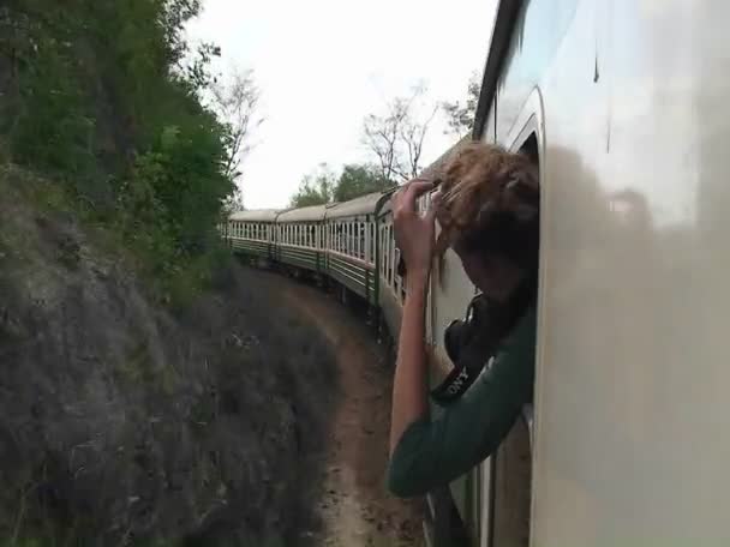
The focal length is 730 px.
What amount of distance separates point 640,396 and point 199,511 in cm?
487

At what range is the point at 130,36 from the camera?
10672 millimetres

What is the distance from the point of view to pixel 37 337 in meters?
4.64

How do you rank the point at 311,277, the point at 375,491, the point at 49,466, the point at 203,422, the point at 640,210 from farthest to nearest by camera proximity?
the point at 311,277
the point at 375,491
the point at 203,422
the point at 49,466
the point at 640,210

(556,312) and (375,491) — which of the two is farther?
(375,491)

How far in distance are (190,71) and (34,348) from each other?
32.6ft

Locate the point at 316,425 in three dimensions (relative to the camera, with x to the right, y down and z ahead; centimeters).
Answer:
(-60, 188, 910)

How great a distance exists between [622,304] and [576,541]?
1.45 ft

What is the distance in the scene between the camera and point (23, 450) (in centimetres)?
407

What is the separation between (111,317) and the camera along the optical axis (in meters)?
5.57

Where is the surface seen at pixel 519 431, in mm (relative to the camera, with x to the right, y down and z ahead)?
(528, 540, 2514)

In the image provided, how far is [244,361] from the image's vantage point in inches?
322

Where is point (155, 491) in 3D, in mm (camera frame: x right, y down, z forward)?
(-1398, 1454, 4902)

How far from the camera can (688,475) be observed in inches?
32.1

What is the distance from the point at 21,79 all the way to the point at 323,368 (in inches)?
241

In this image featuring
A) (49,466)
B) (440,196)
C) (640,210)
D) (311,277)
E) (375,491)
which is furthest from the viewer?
(311,277)

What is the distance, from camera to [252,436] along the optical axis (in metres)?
6.98

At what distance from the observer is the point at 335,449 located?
8.77 meters

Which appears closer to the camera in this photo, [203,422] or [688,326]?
[688,326]

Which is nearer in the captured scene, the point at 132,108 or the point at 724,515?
the point at 724,515

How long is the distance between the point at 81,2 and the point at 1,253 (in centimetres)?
563

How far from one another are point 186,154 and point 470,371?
8799 millimetres

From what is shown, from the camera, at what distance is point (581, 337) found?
1293 mm
